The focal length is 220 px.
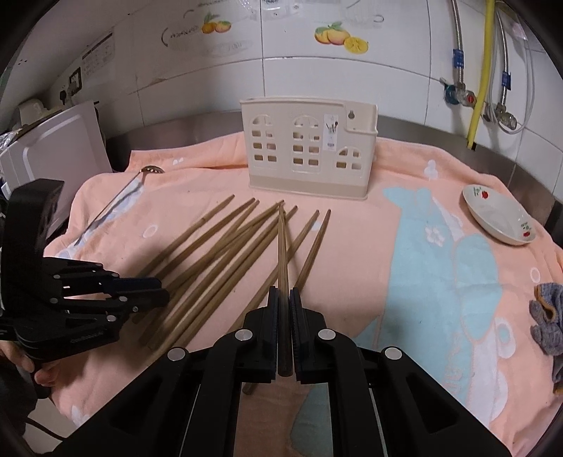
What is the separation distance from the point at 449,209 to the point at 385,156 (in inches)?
6.22

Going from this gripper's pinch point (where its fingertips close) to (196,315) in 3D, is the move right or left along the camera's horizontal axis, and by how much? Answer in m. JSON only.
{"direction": "left", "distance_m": 0.076}

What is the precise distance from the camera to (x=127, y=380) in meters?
0.119

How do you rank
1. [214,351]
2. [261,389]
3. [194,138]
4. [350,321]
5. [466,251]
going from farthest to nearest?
[194,138], [466,251], [350,321], [261,389], [214,351]

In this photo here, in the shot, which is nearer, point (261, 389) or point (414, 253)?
point (261, 389)

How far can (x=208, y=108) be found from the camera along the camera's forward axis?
0.390 meters

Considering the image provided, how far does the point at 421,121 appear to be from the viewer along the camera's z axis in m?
0.322

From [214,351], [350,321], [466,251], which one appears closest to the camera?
[214,351]

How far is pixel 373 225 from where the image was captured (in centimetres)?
26.6

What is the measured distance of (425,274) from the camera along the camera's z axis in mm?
199

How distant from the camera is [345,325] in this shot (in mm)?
166

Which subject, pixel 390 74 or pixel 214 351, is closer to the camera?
pixel 214 351

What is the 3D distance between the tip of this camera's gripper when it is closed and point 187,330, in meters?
0.096

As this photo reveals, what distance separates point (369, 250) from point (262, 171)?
0.198 metres

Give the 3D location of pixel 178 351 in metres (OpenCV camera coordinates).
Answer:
(-0.035, 0.039, 0.062)

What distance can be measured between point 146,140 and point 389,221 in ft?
1.825

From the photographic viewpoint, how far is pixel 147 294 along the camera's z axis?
0.515ft

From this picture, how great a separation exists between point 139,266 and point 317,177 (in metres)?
0.269

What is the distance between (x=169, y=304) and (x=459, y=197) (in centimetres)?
49.5

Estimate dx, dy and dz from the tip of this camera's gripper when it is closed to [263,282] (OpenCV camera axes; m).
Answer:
(-0.018, 0.005, 0.075)

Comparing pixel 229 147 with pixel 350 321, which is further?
pixel 229 147

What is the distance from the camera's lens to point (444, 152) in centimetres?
32.0

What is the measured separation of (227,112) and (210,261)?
31.3cm

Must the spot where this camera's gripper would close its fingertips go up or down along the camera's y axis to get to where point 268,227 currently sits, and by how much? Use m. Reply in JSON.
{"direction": "up", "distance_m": 0.051}

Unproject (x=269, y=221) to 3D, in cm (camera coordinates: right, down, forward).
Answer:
(-1.4, -2.2, 27.5)

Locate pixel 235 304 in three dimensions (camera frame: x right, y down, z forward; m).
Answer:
(-0.040, 0.058, 0.186)

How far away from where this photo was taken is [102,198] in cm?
32.2
